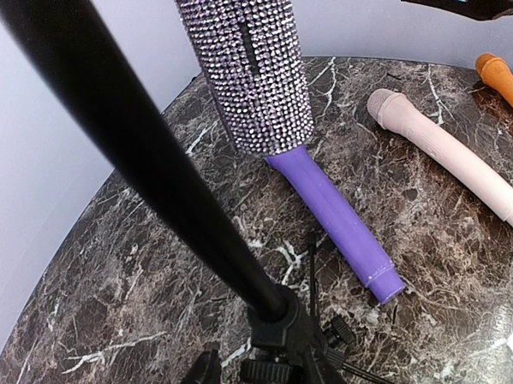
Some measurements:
L/R offset from the fingertips to the microphone near x=391, y=109 - right 154 mm
the ribbed black knob near x=258, y=372 lateral position vs fingertips - left 1 mm
depth to the ribbed black knob near x=258, y=372 - 86 mm
end effector advance needed to reach the microphone near x=391, y=109 - 257 mm
